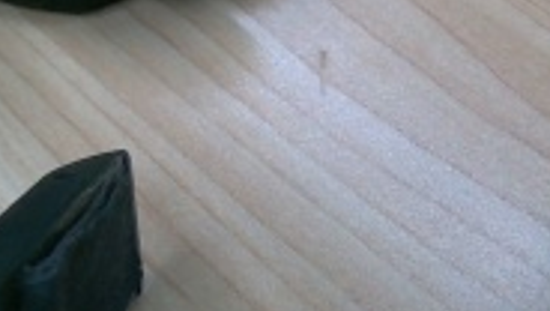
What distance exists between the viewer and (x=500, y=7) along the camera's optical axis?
13.0cm

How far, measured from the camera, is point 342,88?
0.404 feet

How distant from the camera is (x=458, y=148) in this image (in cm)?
11.7

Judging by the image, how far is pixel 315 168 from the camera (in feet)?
0.381

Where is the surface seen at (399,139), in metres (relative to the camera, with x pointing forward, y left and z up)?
(0.118, -0.023, 0.003)

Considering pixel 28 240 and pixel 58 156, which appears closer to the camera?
pixel 28 240

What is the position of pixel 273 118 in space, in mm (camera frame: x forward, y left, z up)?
(121, 0, 7)

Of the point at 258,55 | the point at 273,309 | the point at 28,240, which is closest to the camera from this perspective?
the point at 28,240

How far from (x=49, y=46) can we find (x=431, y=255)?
3.24 inches

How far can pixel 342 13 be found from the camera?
0.131 m

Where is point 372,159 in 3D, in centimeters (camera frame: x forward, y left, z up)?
(11.6, -1.8, -0.1)

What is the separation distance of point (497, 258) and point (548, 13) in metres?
0.055

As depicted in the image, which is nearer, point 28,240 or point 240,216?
point 28,240

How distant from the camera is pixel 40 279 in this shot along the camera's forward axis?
0.064 metres

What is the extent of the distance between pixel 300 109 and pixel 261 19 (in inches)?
0.87

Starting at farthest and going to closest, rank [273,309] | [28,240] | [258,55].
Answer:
[258,55] > [273,309] > [28,240]

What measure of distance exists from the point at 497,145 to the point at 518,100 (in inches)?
0.43

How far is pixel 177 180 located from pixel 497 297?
0.190 feet

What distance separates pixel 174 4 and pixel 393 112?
5.0cm

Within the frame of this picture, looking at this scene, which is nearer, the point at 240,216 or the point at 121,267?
the point at 121,267

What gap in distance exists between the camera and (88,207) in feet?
0.252

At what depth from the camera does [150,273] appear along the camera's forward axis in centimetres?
11.0

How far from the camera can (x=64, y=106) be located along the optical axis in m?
0.124
